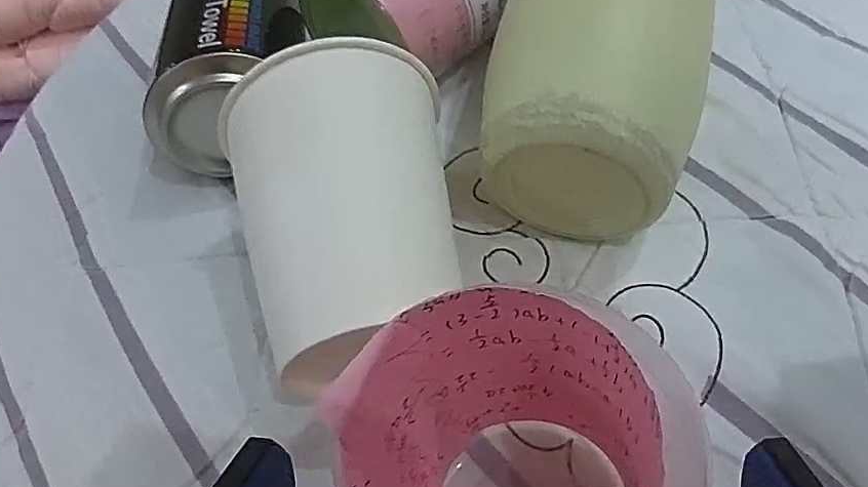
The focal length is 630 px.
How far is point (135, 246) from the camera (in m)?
0.214
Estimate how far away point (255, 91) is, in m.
0.165
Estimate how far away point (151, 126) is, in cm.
20.2
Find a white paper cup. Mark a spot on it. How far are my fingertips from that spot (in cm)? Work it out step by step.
Where the fingertips would meet: pixel (512, 437), depth ≈ 13.1 cm
White paper cup: pixel (330, 143), depth ≈ 15.8 cm
Forward = object depth - fingertip depth = 15.8 - 13.1 = 2.7 cm
Right of the fingertips ≈ -4.7 cm
Down from the fingertips ≈ -6.8 cm
Total distance = √(forward² + right² + down²) = √(2.7² + (-4.7)² + (-6.8)²) = 8.7 cm
